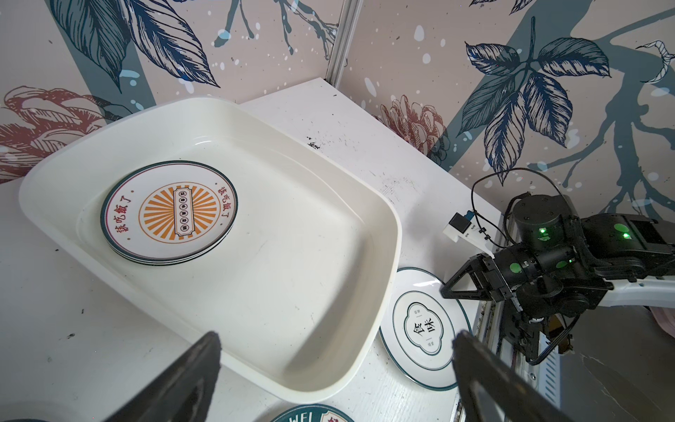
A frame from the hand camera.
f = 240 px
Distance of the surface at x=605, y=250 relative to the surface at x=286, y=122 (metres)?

0.645 m

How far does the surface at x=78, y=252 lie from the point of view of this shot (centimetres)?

24.9 cm

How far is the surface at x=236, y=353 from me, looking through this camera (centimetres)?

31.4 cm

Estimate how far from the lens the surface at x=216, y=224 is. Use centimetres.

38.8 cm

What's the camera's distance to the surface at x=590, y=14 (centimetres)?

44.9 cm

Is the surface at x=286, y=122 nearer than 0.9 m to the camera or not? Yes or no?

Yes

